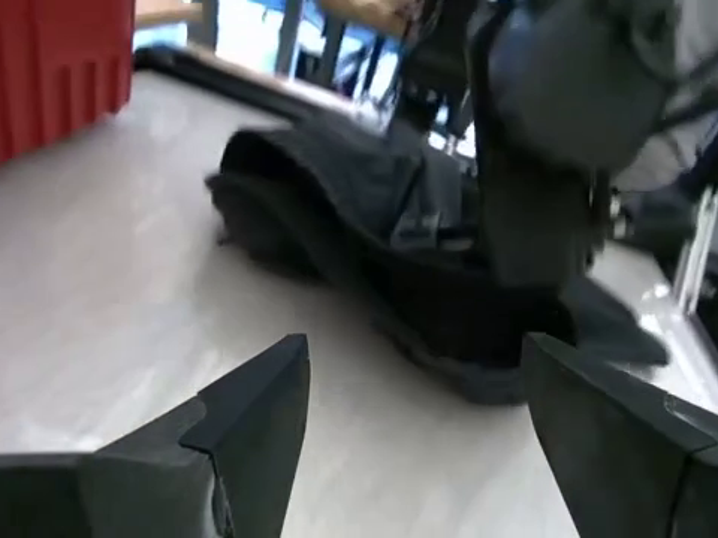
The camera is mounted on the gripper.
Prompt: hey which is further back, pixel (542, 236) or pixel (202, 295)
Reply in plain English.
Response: Pixel (202, 295) is the more distant one.

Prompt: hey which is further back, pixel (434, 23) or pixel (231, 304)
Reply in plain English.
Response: Pixel (434, 23) is the more distant one.

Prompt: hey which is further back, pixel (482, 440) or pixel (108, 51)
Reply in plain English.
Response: Pixel (108, 51) is the more distant one.

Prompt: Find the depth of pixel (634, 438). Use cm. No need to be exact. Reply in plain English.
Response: 7 cm from the camera.

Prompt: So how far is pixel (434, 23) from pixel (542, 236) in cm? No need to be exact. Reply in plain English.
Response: Estimated: 39 cm.

